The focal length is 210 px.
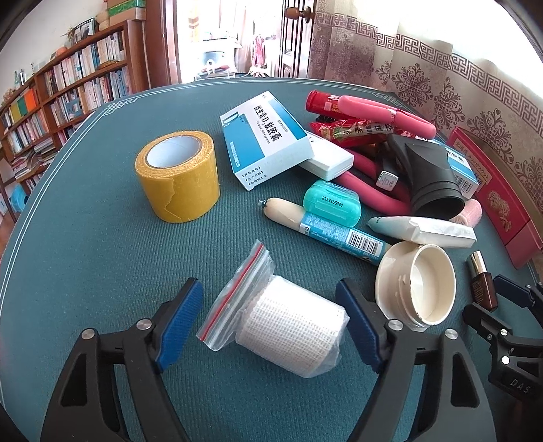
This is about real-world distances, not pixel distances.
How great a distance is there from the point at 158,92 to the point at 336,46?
48.9 cm

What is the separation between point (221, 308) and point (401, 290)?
9.3cm

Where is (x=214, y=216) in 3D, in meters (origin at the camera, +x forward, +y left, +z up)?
(0.157, 0.043, 0.003)

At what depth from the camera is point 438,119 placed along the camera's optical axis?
0.348 meters

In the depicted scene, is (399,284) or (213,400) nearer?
(213,400)

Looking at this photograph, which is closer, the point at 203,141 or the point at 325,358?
the point at 325,358

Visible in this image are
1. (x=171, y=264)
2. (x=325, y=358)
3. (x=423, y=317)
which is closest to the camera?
(x=325, y=358)

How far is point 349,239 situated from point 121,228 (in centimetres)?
17.3

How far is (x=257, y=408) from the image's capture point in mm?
78

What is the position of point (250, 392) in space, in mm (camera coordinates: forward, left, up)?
(84, 11, -89)

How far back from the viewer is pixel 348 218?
129 millimetres

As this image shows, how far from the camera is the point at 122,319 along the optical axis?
0.100 metres

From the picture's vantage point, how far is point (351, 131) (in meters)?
0.183

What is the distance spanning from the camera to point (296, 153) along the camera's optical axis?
15.8 cm

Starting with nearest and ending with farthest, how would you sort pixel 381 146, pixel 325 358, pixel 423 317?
pixel 325 358
pixel 423 317
pixel 381 146

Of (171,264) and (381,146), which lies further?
(381,146)

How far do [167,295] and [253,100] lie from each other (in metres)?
0.205

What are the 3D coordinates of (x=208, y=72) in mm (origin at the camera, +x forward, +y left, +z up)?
(2348, 855, 2063)

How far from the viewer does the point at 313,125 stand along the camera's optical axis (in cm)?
21.4

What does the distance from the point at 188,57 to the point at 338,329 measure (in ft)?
10.362

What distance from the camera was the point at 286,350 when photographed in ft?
0.244

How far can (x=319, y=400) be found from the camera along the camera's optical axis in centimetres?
8.2

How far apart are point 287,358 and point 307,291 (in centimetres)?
3.1
